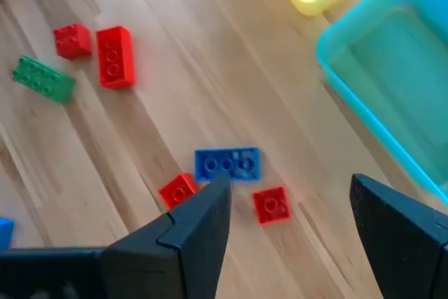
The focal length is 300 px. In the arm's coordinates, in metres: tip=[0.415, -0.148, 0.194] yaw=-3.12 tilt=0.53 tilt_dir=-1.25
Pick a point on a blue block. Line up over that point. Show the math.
Blue block: pixel (227, 164)
Going straight down, the gripper lands at: (310, 181)
Gap right in the image ≈ -0.085 m
Gap up in the image ≈ 0.018 m
Image right, in the arm's axes = (cos(yaw), sin(yaw)) = (cos(-3.12), sin(-3.12)) = (-1.000, -0.022)
Image up, in the arm's axes = (-sin(yaw), cos(yaw)) = (0.022, -1.000)
Move = gap right × image right + gap up × image up = -0.085 × (-1.000, -0.022) + 0.018 × (0.022, -1.000) = (0.085, -0.016) m
Target = tip + move = (0.415, -0.148) + (0.085, -0.016) = (0.500, -0.164) m
Length of the move = √(0.085² + (-0.016)²) = 0.086 m
Lined up before the move (within 0.02 m)? 0.086 ≥ 0.02, so no
